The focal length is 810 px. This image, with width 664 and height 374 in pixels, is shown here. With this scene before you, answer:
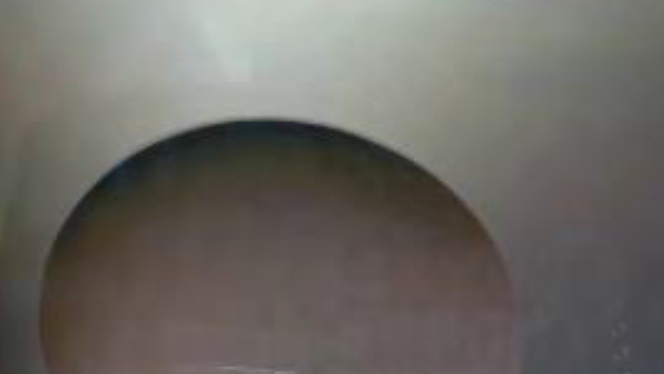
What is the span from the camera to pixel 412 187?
78 mm

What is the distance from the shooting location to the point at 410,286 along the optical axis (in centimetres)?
8.1

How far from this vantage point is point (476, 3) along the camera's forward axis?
72 mm

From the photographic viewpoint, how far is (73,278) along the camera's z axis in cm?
8.1

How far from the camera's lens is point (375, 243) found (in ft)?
0.26

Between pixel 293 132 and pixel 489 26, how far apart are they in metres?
0.02

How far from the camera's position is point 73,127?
77 mm

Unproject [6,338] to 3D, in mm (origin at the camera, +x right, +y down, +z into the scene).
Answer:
(-34, 16, 82)

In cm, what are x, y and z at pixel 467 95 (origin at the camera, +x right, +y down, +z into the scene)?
(1.2, -0.8, 7.5)

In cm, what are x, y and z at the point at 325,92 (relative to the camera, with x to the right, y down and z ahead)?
(-0.1, -0.9, 7.5)

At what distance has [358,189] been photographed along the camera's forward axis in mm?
78

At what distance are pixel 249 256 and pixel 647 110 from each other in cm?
4.0

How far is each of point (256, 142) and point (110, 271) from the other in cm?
2.0

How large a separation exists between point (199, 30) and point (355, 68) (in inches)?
0.57

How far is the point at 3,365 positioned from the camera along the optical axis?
0.271ft

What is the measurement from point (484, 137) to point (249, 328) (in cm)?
3.0

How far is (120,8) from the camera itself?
0.07 meters

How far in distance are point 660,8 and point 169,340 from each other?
0.183ft
